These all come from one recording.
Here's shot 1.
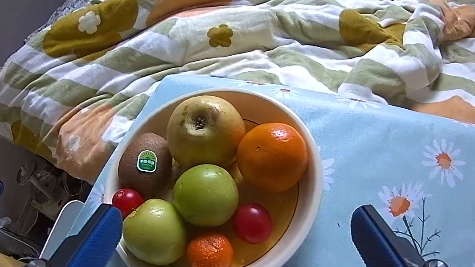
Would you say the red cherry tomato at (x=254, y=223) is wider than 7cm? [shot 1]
Nope.
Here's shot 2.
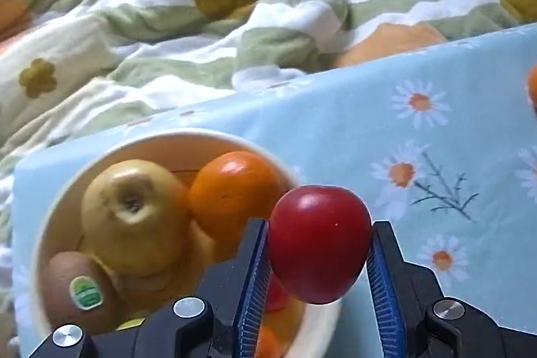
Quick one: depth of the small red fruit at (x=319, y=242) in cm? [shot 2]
Somewhere near 10.3cm.
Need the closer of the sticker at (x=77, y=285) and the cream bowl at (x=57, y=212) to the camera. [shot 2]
the sticker
